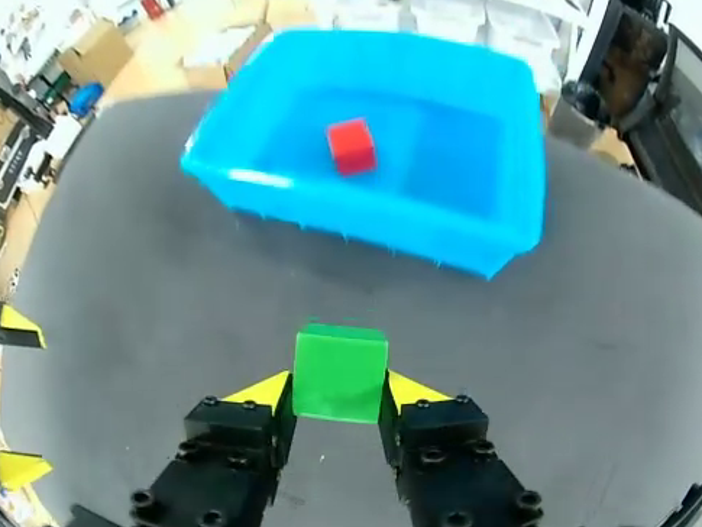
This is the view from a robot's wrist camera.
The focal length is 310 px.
- Which one's nearer, the red cube near (352, 146) or the green cube near (339, 372)?
- The green cube.
- Is the red cube near (352, 146) small enough across to fit a 80 millimeters opening?
- Yep.
